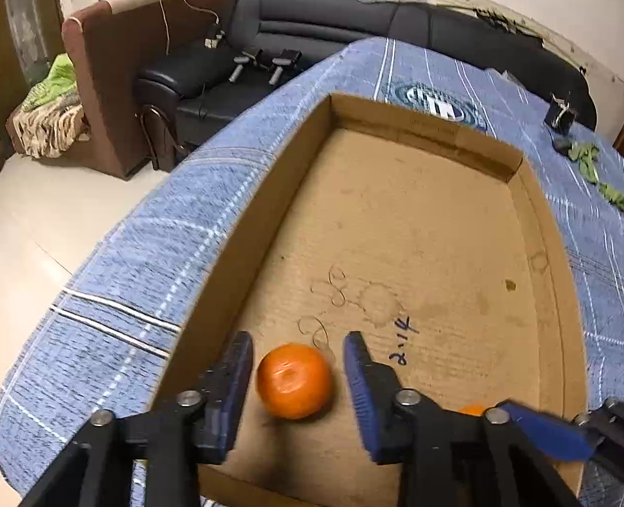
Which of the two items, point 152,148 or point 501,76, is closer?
point 501,76

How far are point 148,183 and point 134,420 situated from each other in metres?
1.496

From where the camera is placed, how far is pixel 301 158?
21.6cm

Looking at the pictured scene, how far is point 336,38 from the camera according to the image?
109.5 centimetres

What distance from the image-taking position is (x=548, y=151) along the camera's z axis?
0.328 m

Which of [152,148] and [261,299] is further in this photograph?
[152,148]

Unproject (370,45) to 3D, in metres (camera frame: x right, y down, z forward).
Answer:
(0.118, -0.404, 0.478)

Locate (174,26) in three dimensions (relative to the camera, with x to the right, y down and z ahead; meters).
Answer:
(-0.626, -1.071, 1.004)

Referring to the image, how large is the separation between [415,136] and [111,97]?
4.328ft

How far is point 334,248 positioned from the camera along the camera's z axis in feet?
0.603

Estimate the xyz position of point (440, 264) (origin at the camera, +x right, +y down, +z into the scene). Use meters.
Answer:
(0.083, 0.007, 0.183)

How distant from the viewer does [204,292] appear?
0.122 m

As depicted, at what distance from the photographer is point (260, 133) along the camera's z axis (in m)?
0.249

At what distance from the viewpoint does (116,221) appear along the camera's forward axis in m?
1.152

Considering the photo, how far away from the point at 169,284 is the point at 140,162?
5.063ft

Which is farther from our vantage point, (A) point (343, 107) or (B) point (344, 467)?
(A) point (343, 107)

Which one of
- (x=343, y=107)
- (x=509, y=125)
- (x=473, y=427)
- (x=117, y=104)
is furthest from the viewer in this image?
(x=117, y=104)

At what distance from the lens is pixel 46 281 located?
938 millimetres

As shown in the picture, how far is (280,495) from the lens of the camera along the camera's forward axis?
0.326ft

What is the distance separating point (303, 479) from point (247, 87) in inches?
50.42

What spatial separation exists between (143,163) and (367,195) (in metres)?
1.557

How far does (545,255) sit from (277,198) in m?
0.201

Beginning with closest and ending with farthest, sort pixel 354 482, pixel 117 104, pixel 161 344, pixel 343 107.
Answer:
pixel 354 482 < pixel 161 344 < pixel 343 107 < pixel 117 104
